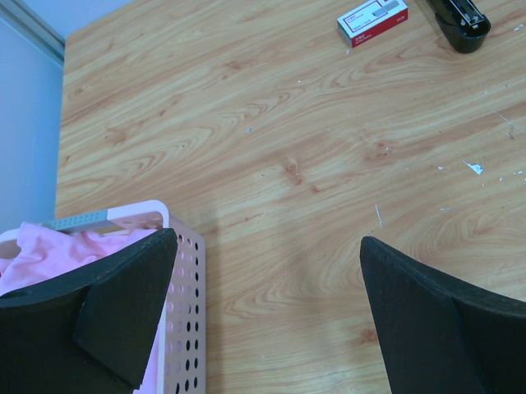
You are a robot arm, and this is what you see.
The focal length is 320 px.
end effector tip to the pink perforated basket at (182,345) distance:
161 millimeters.
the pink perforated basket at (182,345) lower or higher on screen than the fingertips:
Lower.
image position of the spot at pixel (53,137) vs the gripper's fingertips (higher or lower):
Higher.
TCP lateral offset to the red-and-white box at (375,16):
114 millimeters right.
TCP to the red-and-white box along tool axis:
307 millimeters.
